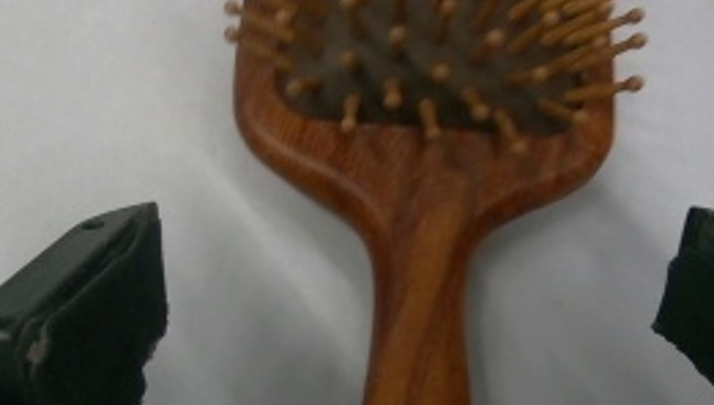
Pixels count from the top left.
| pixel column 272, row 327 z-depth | 4.8 inches |
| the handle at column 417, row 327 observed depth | 4.3 inches |
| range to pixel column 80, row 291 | 2.6 inches |
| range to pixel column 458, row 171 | 4.6 inches |
